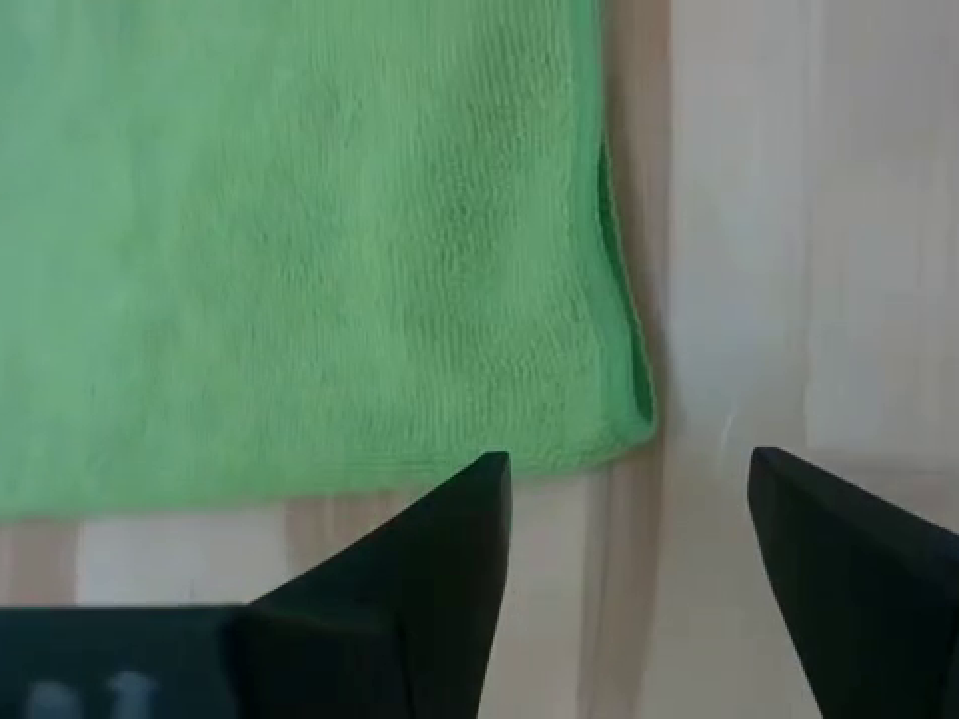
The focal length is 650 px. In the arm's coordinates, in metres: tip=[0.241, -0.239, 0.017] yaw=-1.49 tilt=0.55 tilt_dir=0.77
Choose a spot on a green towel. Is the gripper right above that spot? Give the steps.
Green towel: at (274, 288)
Where the gripper would land: (660, 467)
Offset right in the picture ≈ -0.097 m
Offset up in the picture ≈ 0.043 m
Picture right, in the arm's axes = (cos(yaw), sin(yaw)) = (cos(-1.49), sin(-1.49)) = (0.081, -0.997)
Picture up, in the arm's axes = (-sin(yaw), cos(yaw)) = (0.997, 0.081)
Move = offset right * picture right + offset up * picture up = -0.097 * (0.081, -0.997) + 0.043 * (0.997, 0.081) = (0.035, 0.100) m
New position = tip + move = (0.241, -0.239) + (0.035, 0.100) = (0.276, -0.139) m
Length of the move = sqrt(0.035^2 + 0.100^2) = 0.106 m
Lined up (within 0.02 m)? 0.106 >= 0.02, so no
